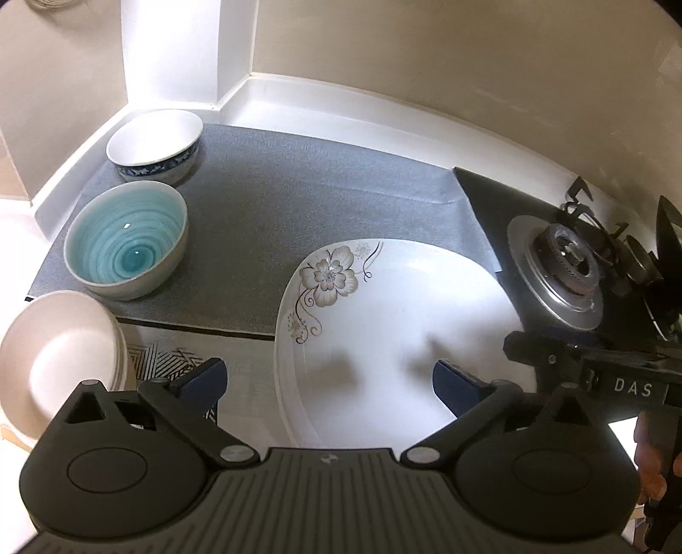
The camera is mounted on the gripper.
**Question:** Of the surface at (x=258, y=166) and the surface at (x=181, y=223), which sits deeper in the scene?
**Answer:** surface at (x=258, y=166)

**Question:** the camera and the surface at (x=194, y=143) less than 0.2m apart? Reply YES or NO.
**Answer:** NO

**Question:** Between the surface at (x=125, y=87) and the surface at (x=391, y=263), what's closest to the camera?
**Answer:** surface at (x=391, y=263)

